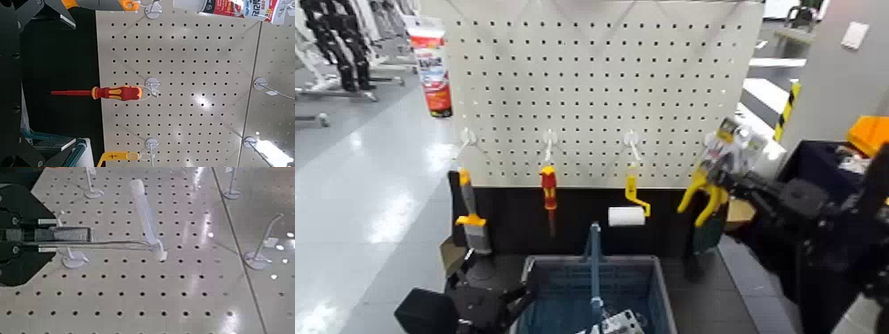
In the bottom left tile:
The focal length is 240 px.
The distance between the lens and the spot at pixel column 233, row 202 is 0.468 metres.
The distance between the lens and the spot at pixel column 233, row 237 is 0.407 metres.
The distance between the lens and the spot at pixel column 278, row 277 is 0.352 metres.
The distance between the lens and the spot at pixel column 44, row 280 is 0.354 metres.
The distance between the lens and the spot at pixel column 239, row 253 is 0.383 metres.
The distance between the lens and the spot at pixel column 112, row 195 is 0.487 metres.
